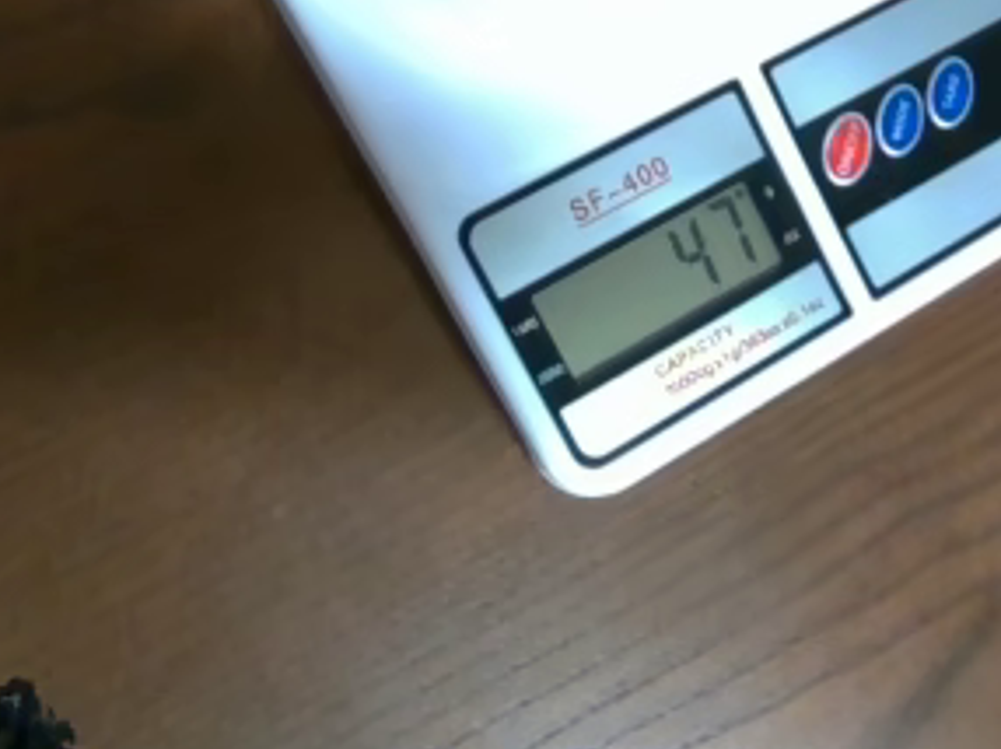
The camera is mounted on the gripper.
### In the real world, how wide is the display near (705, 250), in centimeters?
1.8 cm

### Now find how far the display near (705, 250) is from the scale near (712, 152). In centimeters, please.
2.0 cm

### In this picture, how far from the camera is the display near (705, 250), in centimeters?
23.1 cm

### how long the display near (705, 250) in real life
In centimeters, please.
5.0 cm

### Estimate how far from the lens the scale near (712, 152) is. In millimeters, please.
232 mm

